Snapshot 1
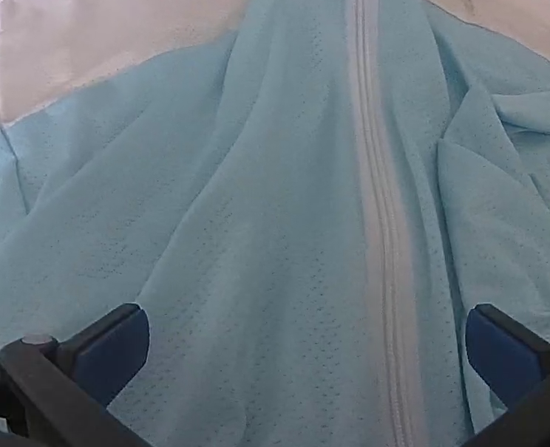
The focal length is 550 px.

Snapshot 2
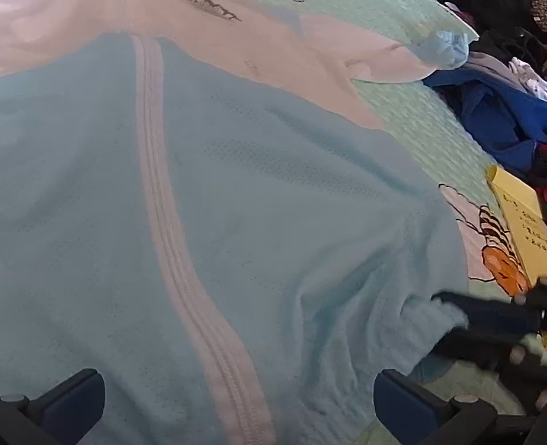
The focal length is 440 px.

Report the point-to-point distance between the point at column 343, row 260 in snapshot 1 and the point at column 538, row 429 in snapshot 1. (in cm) Roughly 13.4 cm
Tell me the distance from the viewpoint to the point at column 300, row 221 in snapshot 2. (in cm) Roughly 26.7 cm
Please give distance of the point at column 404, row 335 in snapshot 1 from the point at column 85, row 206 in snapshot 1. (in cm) Roughly 12.5 cm
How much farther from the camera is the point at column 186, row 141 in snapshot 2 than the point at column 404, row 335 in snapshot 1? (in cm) 7.9 cm
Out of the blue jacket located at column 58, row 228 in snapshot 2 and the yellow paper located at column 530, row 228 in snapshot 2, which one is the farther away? The yellow paper
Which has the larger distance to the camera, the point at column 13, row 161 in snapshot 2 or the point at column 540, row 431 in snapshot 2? The point at column 13, row 161 in snapshot 2
